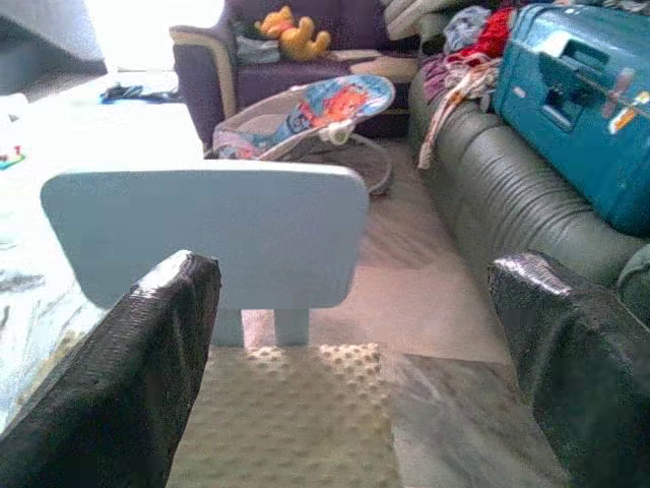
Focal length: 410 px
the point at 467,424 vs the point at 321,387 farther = point at 467,424
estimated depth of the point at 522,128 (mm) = 957
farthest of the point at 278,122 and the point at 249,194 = point at 278,122
